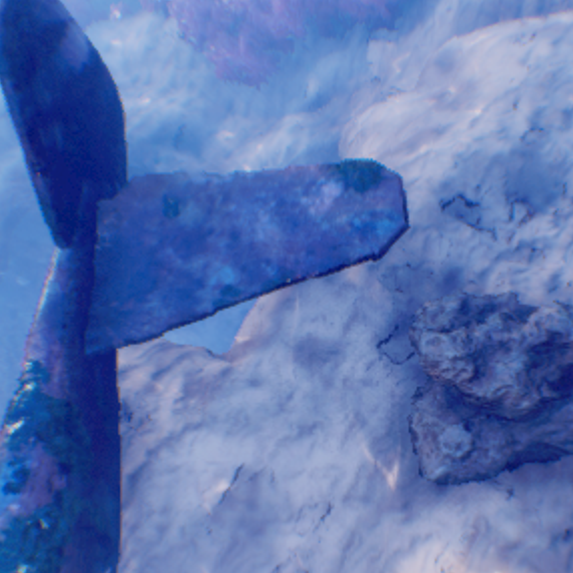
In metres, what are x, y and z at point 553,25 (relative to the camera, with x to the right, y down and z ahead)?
(3.19, -3.04, 7.70)

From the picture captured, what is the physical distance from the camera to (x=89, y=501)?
14.7ft

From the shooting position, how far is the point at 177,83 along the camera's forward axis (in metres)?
12.9

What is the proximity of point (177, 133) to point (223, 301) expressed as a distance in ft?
25.5

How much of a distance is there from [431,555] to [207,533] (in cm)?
188

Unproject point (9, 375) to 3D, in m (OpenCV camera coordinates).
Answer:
(-5.52, 1.91, 13.68)

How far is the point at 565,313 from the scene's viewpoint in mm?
4510

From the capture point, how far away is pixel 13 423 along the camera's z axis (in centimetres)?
441

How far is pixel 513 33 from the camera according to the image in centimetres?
810

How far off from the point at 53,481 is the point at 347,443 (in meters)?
2.26

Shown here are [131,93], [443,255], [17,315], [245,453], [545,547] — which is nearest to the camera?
[545,547]

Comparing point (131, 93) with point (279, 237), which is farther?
point (131, 93)

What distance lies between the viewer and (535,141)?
6701mm

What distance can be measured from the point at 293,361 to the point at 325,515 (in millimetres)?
1423

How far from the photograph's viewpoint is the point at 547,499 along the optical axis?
172 inches

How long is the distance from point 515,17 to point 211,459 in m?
7.51

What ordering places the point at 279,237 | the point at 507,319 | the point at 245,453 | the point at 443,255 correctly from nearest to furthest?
the point at 507,319, the point at 279,237, the point at 245,453, the point at 443,255

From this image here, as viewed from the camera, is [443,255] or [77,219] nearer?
[77,219]

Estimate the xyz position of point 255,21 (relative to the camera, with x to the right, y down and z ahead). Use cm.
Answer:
(-43, -443, 1184)

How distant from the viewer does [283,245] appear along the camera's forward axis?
498cm

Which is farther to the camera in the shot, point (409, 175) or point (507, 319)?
point (409, 175)

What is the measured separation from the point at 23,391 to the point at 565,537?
3.88 meters

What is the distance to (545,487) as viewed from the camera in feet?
14.5
